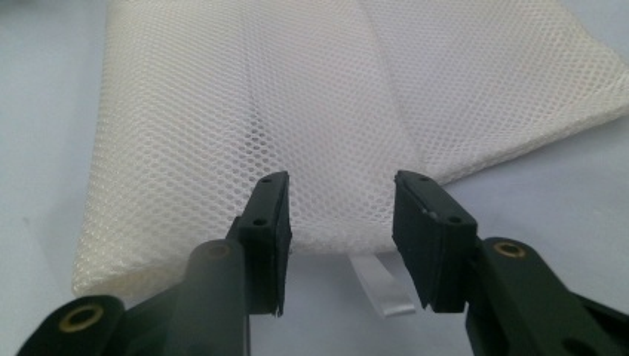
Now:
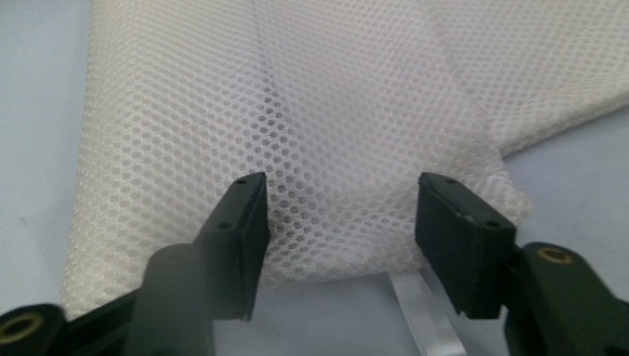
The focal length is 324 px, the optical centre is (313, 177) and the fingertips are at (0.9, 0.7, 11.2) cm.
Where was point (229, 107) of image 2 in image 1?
[220, 125]
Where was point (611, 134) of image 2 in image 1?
[521, 175]
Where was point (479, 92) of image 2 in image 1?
[422, 135]
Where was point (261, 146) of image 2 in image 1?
[248, 158]
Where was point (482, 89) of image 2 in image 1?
[424, 133]
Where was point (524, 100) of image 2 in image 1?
[454, 144]
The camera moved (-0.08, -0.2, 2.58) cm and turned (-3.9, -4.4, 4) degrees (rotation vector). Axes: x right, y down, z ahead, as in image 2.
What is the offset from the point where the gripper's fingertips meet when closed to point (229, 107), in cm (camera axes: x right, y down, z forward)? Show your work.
Same point in image 1: (220, 125)
Lens distortion: small
With the camera's turn undone = (220, 125) rotated by (3.9, 4.4, -4) degrees = (241, 109)
Parallax in x = 241 - 229 = 12 px
Pixels from centre = 241 - 313 = -72 px
Depth = (focal length * move right - pixels from centre * move ahead) / parallax = (324 * (-0.08) - (-72) * 2.58) / 12 = (-25.92 - (-185.76)) / 12 = 159.84 / 12 = 13.3 cm
Right of the camera = (x - centre x) * depth / focal length = (229 - 313) * 13.3 / 324 = -3.4 cm
Down from the camera = (y - centre y) * depth / focal length = (107 - 177) * 13.3 / 324 = -2.9 cm
From the fingertips = (right, down, depth) - fingertips = (-3.4, -2.9, 13.3) - (0.9, 0.7, 11.2) = (-4.3, -3.6, 2.1) cm
Is that point where the fingertips would close? no
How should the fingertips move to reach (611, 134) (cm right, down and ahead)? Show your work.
Same point in image 1: (521, 175)
Lens distortion: small
With the camera's turn undone = (521, 175) rotated by (3.9, 4.4, -4) degrees = (558, 136)
Parallax in x = 558 - 611 = -53 px
Pixels from centre = 558 - 313 = 245 px
Depth = (focal length * move right - pixels from centre * move ahead) / parallax = (324 * (-0.08) - 245 * 2.58) / (-53) = (-25.92 - 632.1) / (-53) = -658.02 / (-53) = 12.4 cm
Right of the camera = (x - centre x) * depth / focal length = (611 - 313) * 12.4 / 324 = 11.4 cm
Down from the camera = (y - centre y) * depth / focal length = (134 - 177) * 12.4 / 324 = -1.6 cm
From the fingertips = (right, down, depth) - fingertips = (11.4, -1.6, 12.4) - (0.9, 0.7, 11.2) = (10.5, -2.3, 1.2) cm
Is that point where the fingertips would close? no
